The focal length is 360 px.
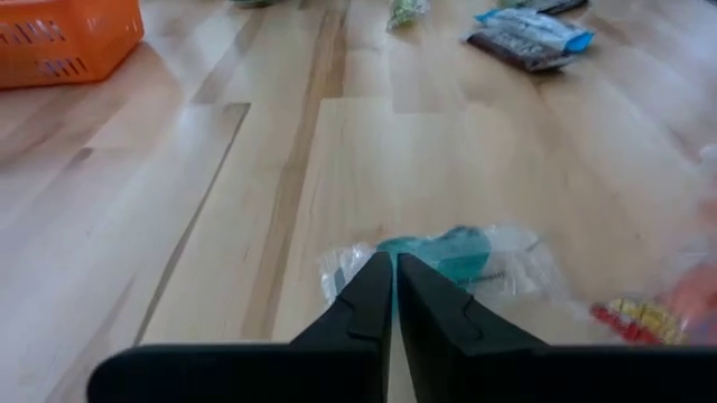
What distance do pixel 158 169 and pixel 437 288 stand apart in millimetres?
162

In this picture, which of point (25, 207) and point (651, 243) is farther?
point (25, 207)

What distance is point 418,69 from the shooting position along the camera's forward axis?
0.246 metres

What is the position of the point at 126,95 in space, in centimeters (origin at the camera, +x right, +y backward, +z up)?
(-16.0, -24.4, 7.4)

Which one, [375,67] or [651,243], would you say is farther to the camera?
[375,67]

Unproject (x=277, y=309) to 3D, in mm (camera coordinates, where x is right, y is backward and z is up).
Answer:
(-29, -123, -36)

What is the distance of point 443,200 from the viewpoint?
155 mm

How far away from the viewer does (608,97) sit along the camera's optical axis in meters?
0.207

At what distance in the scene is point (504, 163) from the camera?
171 mm

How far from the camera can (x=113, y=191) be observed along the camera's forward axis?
0.564 feet

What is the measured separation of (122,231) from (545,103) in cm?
22.5

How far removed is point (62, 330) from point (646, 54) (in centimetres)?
35.1

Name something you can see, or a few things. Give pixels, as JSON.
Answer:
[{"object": "clear wrapper", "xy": [455, 252]}]

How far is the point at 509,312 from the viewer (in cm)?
11.5

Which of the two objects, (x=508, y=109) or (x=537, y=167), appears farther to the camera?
(x=508, y=109)

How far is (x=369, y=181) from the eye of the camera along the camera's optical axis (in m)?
0.167

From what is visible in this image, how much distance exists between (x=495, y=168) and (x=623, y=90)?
0.375ft

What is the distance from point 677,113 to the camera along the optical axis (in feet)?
0.630
